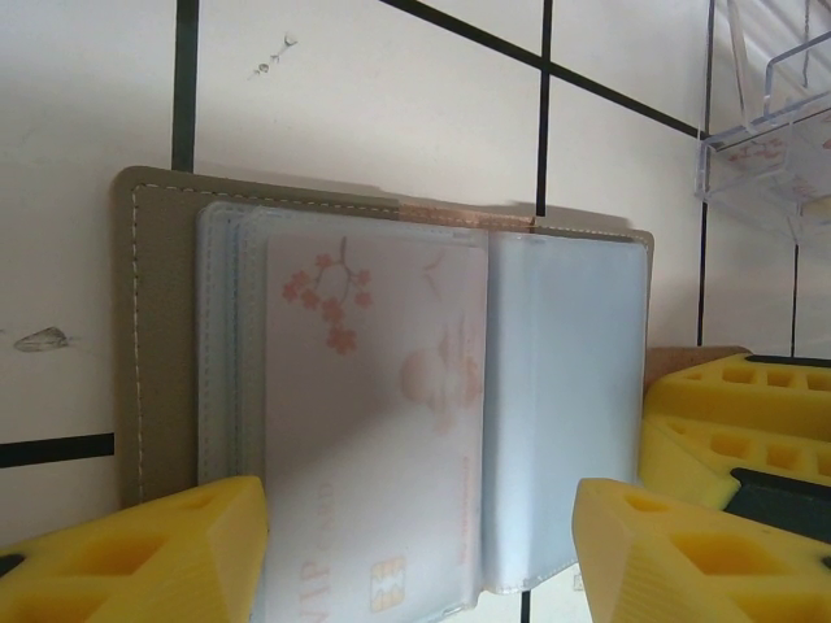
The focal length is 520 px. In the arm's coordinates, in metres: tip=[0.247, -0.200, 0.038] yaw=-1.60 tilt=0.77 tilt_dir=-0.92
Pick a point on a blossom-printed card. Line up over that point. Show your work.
Blossom-printed card: at (377, 390)
Going straight down, the gripper lands at: (368, 475)
Error right in the image ≈ 0.001 m
Error up in the image ≈ 0.018 m
Image right, in the arm's axes = (cos(yaw), sin(yaw)) = (cos(-1.60), sin(-1.60)) = (-0.029, -1.000)
Image up, in the arm's axes = (-sin(yaw), cos(yaw)) = (1.000, -0.029)
Move = error right × image right + error up × image up = 0.001 × (-0.029, -1.000) + 0.018 × (1.000, -0.029) = (0.018, -0.002) m
Goal = tip + move = (0.247, -0.200) + (0.018, -0.002) = (0.265, -0.202) m
Distance to move = √(0.018² + (-0.002)²) = 0.018 m
Lined up before the move (within 0.02 m)? 0.018 < 0.02, so yes
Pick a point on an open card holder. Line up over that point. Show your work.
Open card holder: at (157, 339)
Going straight down, the gripper lands at: (368, 475)
Error right in the image ≈ -0.039 m
Error up in the image ≈ 0.029 m
Image right, in the arm's axes = (cos(yaw), sin(yaw)) = (cos(-1.60), sin(-1.60)) = (-0.029, -1.000)
Image up, in the arm's axes = (-sin(yaw), cos(yaw)) = (1.000, -0.029)
Move = error right × image right + error up × image up = -0.039 × (-0.029, -1.000) + 0.029 × (1.000, -0.029) = (0.030, 0.038) m
Goal = tip + move = (0.247, -0.200) + (0.030, 0.038) = (0.277, -0.162) m
Distance to move = √(0.030² + 0.038²) = 0.048 m
Lined up before the move (within 0.02 m)? 0.048 ≥ 0.02, so no
